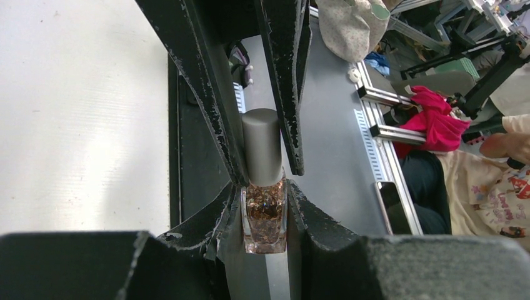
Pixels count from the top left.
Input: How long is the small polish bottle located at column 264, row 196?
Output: Approx. 2.8 inches.
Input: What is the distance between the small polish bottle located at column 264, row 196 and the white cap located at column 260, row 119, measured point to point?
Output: Approx. 1.4 inches.
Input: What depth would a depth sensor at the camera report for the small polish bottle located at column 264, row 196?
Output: Approx. 4.8 inches.
